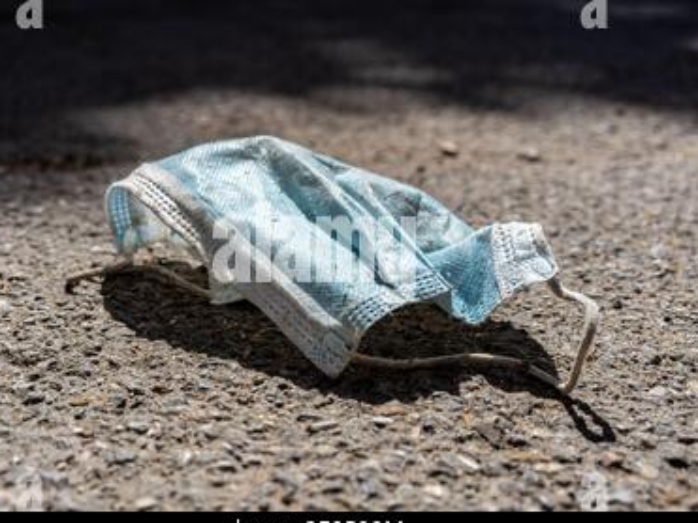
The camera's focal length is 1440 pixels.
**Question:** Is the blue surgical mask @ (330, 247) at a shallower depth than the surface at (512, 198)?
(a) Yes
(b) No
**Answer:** a

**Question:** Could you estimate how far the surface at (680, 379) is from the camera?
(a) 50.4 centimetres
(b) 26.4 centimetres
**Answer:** a

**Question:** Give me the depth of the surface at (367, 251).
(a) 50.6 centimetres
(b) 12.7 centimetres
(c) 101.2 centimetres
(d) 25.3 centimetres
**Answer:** a

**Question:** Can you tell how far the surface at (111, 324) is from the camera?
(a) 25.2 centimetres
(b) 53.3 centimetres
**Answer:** b

